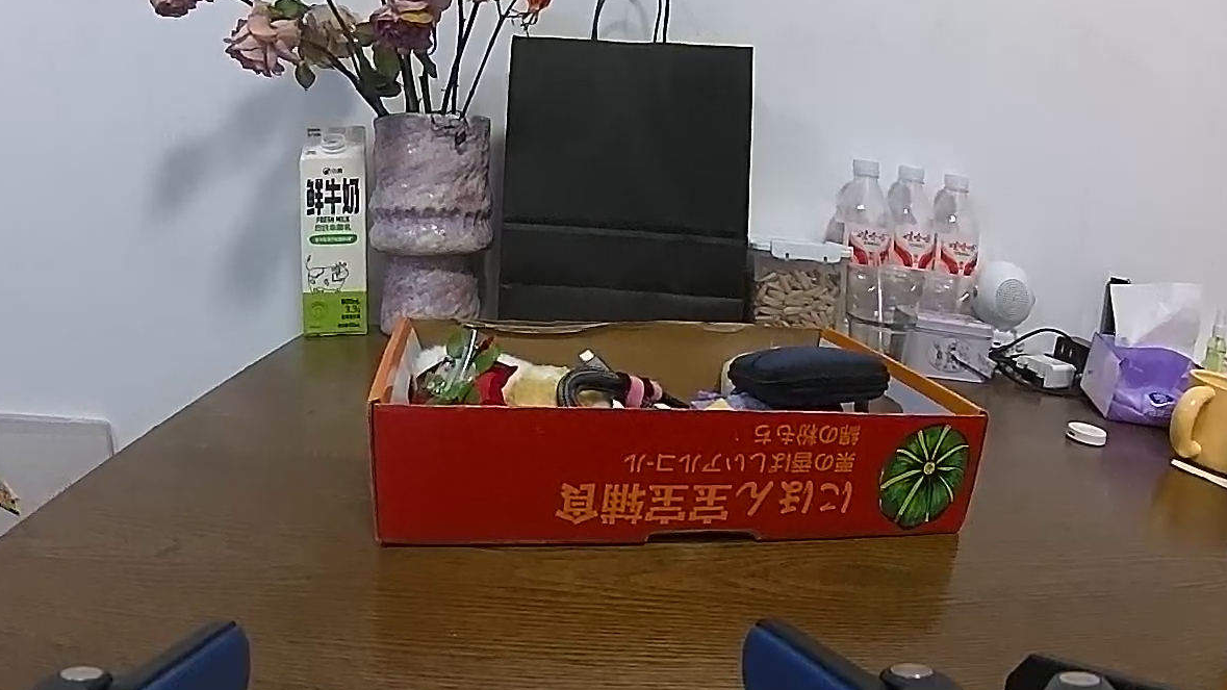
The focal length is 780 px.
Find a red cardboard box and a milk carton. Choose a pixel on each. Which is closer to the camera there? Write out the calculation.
Red cardboard box: at (454, 473), depth ≈ 36.1 cm
Milk carton: at (333, 157), depth ≈ 79.8 cm
Comparison: 36.1 < 79.8
Closer: red cardboard box
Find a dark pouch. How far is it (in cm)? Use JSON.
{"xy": [790, 379], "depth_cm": 40.3}
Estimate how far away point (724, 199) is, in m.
0.74
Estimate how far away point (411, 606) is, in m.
0.33
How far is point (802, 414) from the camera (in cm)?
35.6
